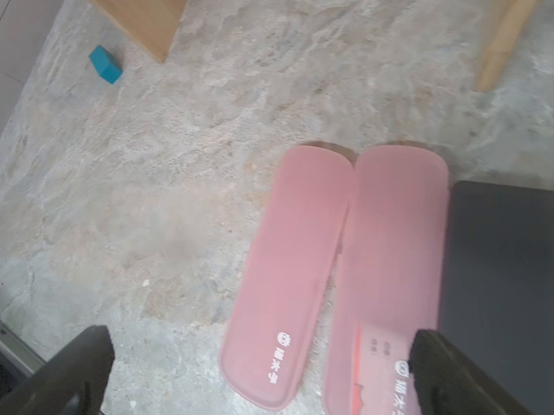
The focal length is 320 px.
(1) What's the lateral misalignment of the pink cases at (290,254) relative to the jaws? Tell me briefly.
Solution: Something like 27 mm to the right.
(2) how far till the fingertips are even with the pink cases at (290,254)
Tell me briefly.
Solution: The pink cases at (290,254): 167 mm.
